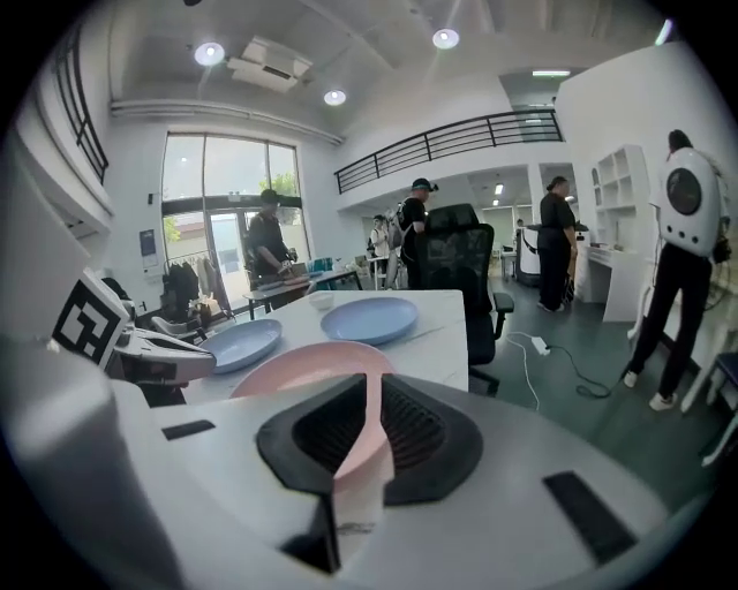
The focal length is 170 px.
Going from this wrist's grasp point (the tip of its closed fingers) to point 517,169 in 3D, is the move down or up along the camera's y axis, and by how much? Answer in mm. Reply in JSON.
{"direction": "up", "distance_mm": 2694}

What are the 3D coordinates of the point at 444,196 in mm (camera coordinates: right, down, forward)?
(2146, -2962, 4812)

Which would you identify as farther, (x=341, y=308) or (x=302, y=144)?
(x=302, y=144)

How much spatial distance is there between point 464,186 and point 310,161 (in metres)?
4.415

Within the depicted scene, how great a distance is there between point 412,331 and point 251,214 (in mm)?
4709

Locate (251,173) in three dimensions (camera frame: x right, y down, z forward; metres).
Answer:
(-3.056, -2.927, 3.269)

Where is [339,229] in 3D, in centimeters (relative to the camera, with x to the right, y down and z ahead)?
(-115.4, -198.7, 535.6)

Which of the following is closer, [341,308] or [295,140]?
[341,308]

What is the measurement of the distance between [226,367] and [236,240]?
4329 millimetres

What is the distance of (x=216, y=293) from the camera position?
2743 mm

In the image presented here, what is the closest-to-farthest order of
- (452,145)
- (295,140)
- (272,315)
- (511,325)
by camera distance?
(272,315) → (511,325) → (452,145) → (295,140)

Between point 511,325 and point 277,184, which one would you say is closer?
point 511,325

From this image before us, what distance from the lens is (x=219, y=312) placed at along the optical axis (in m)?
2.816

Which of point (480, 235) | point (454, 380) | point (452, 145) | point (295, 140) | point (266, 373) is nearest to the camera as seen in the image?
point (454, 380)

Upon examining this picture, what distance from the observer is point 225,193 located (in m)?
2.857

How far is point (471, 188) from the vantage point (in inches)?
158.13

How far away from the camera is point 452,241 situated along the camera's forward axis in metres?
1.040

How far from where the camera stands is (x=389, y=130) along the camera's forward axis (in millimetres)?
3665

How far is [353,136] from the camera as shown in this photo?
4305 millimetres

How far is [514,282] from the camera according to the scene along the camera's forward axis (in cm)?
273.4

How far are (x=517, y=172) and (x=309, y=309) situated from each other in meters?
4.861

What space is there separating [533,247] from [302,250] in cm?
529.4

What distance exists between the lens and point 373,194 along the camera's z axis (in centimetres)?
440.1

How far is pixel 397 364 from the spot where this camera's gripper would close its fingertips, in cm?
19.9

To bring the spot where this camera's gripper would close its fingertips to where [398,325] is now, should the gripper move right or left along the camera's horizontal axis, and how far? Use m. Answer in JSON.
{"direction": "right", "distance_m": 0.062}

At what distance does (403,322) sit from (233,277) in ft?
14.230

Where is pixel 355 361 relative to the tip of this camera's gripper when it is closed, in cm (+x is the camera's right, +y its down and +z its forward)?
(-2.8, 7.1, 18.8)
